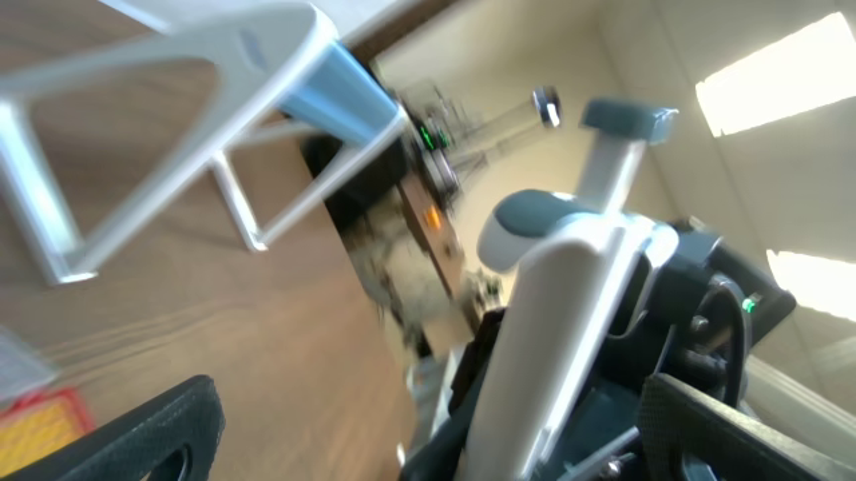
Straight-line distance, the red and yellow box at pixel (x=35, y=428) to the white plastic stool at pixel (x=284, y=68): 25.7 cm.
